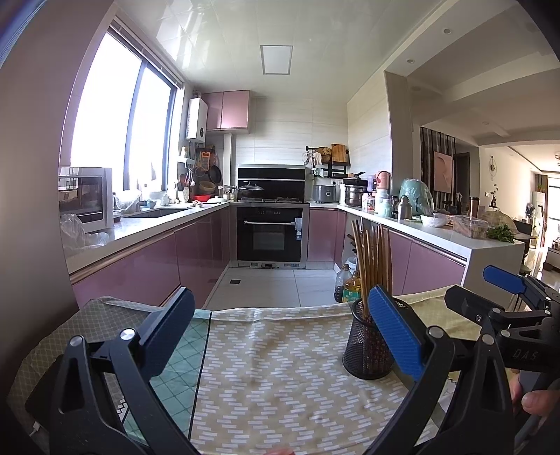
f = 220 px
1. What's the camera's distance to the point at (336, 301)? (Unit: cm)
Roughly 178.9 cm from the viewpoint.
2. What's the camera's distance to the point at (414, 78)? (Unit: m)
Roughly 1.680 m.
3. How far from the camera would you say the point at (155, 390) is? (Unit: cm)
That's 17.9 cm.
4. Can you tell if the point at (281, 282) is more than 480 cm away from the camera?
no
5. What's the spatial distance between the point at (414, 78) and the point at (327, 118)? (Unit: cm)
I'd say 140.0 cm.
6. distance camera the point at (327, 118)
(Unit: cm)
It's 276.1 cm away.
